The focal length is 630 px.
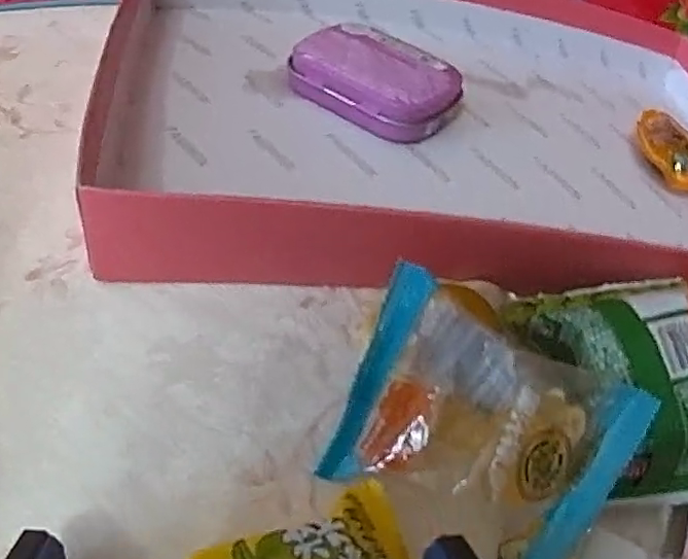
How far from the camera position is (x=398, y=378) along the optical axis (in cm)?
13.3

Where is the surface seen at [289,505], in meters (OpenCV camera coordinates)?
(-0.011, 0.048, 0.127)

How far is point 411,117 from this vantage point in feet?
0.678

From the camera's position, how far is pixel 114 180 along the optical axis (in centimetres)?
17.7

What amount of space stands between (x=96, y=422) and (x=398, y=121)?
0.136 metres

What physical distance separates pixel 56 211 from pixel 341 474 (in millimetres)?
112

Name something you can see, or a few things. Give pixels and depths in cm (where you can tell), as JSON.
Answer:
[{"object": "small orange candy", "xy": [673, 158], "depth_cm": 22.9}, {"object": "pink tray", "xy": [367, 237], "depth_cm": 15.3}, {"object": "purple tin", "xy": [372, 81], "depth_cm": 20.8}, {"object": "clear blue-edged pouch", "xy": [481, 425]}]

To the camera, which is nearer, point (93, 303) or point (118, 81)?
point (93, 303)

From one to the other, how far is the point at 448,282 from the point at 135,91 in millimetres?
127

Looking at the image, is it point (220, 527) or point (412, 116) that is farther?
point (412, 116)

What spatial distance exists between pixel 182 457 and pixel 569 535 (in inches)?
3.34

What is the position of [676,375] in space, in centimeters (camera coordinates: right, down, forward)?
(7.5, 1.8, 12.7)

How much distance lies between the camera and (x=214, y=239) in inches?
5.83

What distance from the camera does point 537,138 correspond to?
237 mm

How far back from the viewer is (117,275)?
6.11 inches

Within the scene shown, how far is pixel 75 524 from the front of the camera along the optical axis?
4.49 inches

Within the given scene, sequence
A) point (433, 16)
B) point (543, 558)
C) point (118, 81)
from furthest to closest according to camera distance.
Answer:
point (433, 16) → point (118, 81) → point (543, 558)

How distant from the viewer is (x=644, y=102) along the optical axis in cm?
28.7
